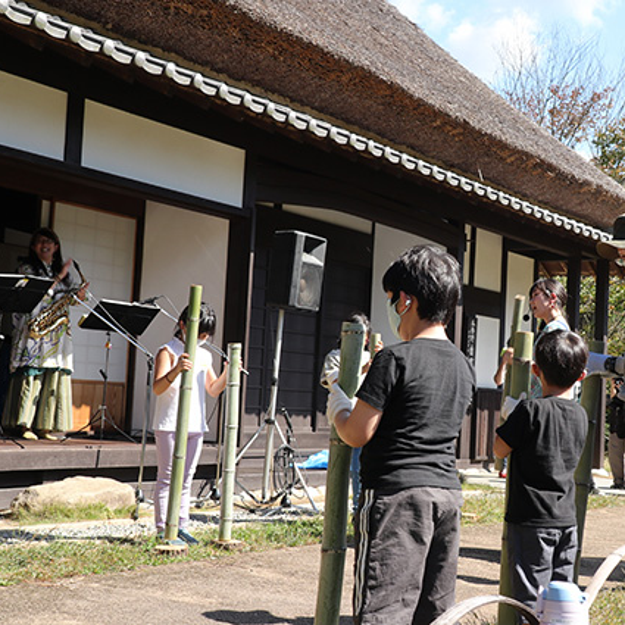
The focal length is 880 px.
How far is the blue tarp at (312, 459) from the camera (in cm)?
962.5
